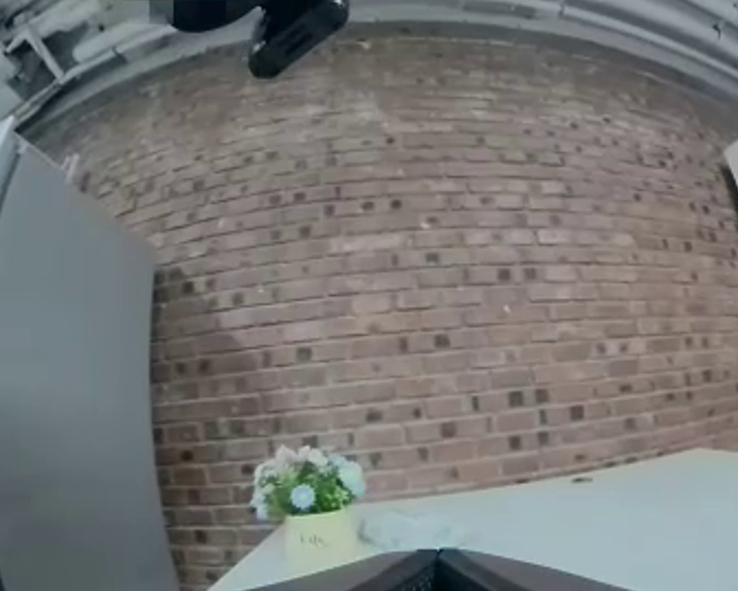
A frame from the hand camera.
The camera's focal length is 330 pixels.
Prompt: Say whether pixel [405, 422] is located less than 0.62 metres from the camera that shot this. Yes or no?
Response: No.

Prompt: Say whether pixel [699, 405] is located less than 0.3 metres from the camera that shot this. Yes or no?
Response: No.

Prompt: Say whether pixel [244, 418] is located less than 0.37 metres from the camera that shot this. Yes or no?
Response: No.

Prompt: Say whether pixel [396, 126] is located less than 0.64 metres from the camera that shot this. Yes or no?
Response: No.

